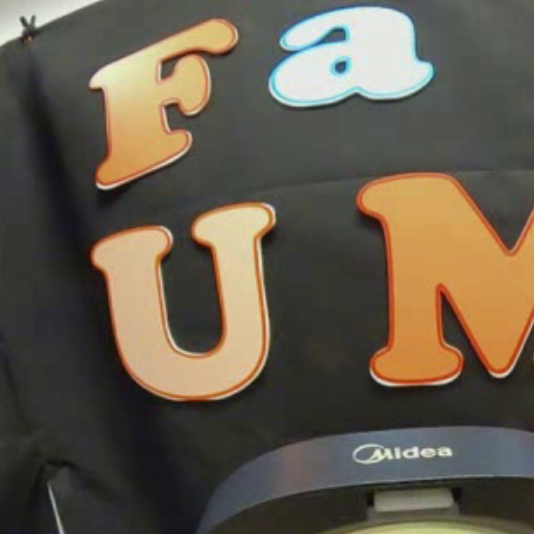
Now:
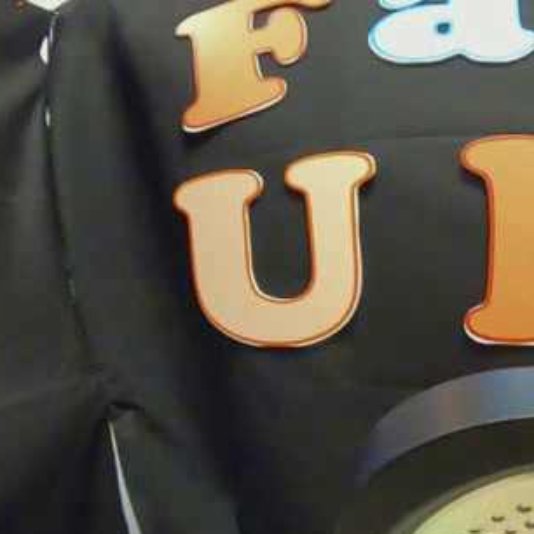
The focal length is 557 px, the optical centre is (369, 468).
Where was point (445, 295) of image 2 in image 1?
[351, 340]
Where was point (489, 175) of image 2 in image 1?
[385, 217]
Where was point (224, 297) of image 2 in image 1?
[143, 354]
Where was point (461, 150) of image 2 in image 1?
[358, 194]
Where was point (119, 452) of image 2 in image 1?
[58, 510]
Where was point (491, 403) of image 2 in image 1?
[293, 475]
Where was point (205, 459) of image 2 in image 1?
[140, 509]
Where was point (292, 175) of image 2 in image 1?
[198, 229]
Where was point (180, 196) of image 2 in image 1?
[97, 254]
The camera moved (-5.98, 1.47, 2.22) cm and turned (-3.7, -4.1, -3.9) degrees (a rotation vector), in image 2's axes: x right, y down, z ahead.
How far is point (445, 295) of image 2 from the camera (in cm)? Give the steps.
Match in image 1: (351, 340)
Lens distortion: too large to triangulate
Depth by eye ≈ 69.3 cm
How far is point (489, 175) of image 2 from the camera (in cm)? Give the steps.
Match in image 1: (385, 217)
Lens distortion: too large to triangulate
Depth by eye ≈ 60.5 cm
